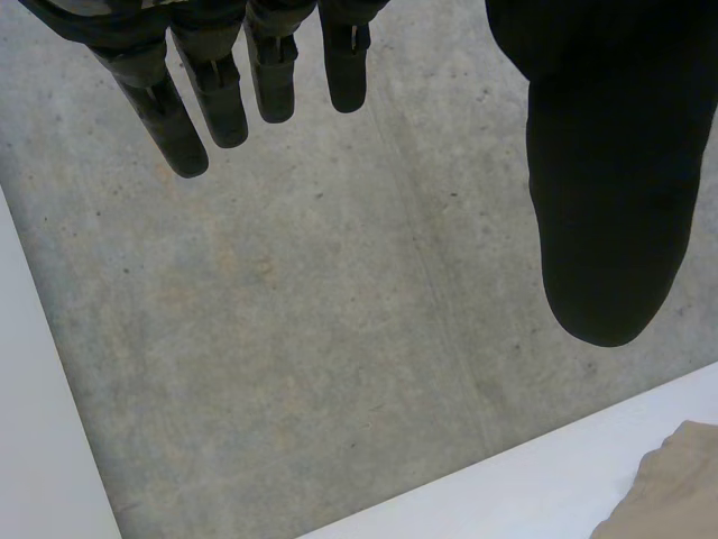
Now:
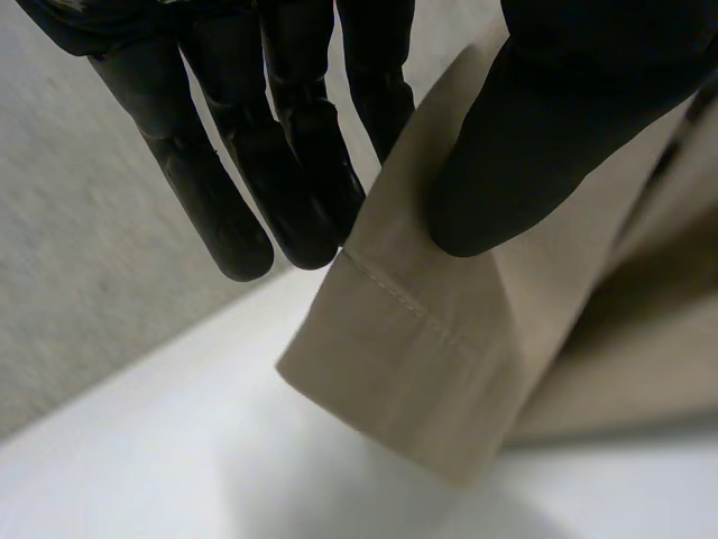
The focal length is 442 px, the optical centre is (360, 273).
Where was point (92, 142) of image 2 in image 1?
[368, 340]
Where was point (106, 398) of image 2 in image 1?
out of view
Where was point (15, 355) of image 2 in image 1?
[289, 485]
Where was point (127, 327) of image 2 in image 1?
[362, 480]
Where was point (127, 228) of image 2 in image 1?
[377, 404]
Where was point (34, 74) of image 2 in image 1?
[343, 294]
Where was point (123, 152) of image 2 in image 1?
[386, 348]
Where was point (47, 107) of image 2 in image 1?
[346, 315]
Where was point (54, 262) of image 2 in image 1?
[327, 423]
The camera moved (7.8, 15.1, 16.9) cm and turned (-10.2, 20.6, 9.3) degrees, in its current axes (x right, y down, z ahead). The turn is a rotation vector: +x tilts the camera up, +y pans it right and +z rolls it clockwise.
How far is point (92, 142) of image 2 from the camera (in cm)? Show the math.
Same point in image 1: (368, 340)
Lens distortion: small
Without the rotation = (368, 340) rotated by (10.2, -20.6, -9.3) degrees = (209, 273)
Shift in y = 273 - 142 = 131 px
Pixels from centre = 273 - 273 = 0 px
Depth = (focal length * move down - pixels from centre * move ahead) / shift = (442 * 15.1 - 0 * 16.9) / 131 = (6674.2 - 0) / 131 = 6674.2 / 131 = 50.9 cm
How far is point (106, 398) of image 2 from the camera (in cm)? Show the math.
Same point in image 1: out of view, so can't triangulate
Depth by eye: about 46.7 cm
